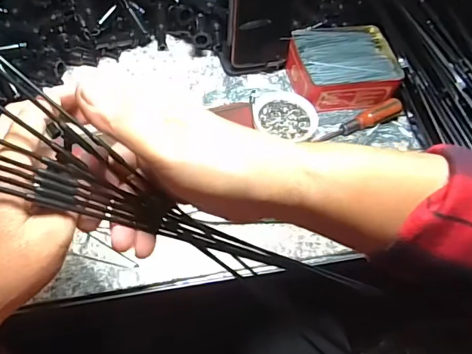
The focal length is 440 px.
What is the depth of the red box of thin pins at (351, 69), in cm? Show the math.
Opposite edges: (285, 69), (402, 69)
Actual size parallel to the image plane ≈ 14.8 cm
Size in pixels = 402 - 285 = 117 px
Distance = focal length · actual size / size in pixels = 440 · 14.8 / 117 = 55.7 cm
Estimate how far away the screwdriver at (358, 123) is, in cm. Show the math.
Opposite edges: (315, 142), (402, 104)
Actual size parallel to the image plane ≈ 11.5 cm
Size in pixels = √((402 - 315)² + (142 - 104)²) = 95 px
Distance = focal length · actual size / size in pixels = 440 · 11.5 / 95 = 53.3 cm
